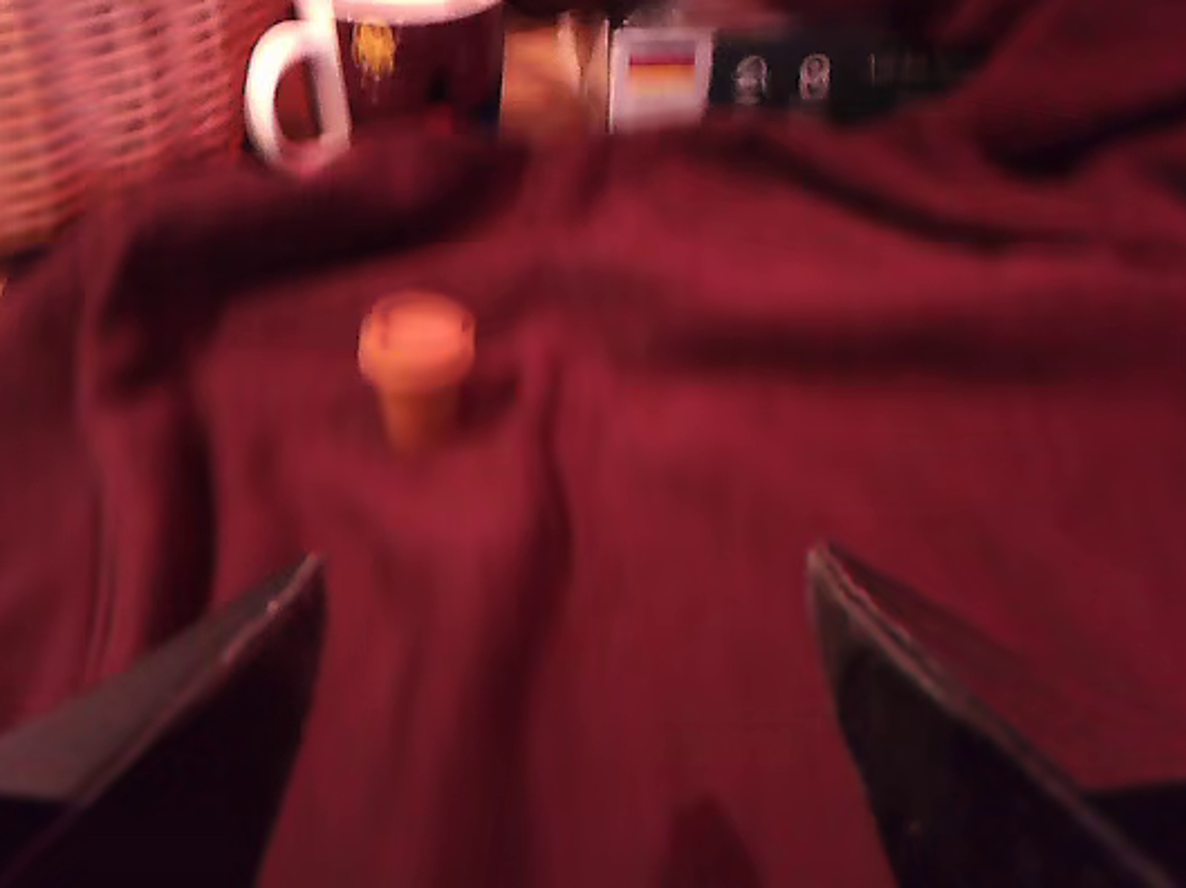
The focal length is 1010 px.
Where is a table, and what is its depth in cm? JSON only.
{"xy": [743, 398], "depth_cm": 29.9}
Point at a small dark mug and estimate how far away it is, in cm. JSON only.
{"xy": [386, 37], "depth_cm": 35.1}
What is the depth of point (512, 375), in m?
0.303
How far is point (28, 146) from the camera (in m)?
0.326
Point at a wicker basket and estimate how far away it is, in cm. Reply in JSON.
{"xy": [14, 61], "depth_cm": 31.1}
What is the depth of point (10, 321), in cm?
29.0
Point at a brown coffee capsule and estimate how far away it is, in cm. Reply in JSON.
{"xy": [411, 364], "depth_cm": 26.0}
